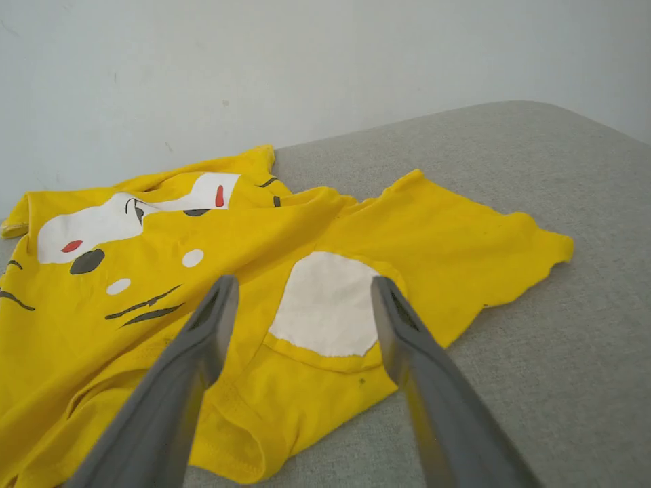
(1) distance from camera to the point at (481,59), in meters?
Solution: 0.539 m
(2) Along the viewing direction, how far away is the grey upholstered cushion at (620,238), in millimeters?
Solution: 212 mm
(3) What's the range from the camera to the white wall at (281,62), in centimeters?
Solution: 51.3 cm
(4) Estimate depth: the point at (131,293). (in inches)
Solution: 9.0 in
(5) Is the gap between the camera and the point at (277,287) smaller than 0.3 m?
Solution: yes
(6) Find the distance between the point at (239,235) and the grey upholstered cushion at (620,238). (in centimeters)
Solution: 24.9 cm
